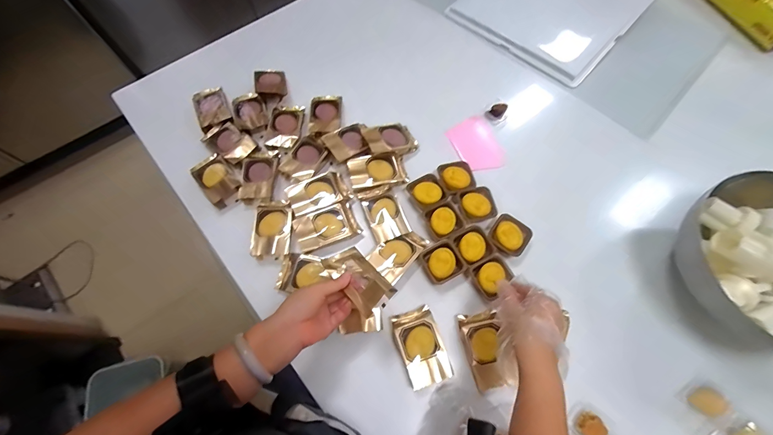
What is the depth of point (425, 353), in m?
0.492
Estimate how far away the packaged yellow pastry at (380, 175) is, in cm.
61.5
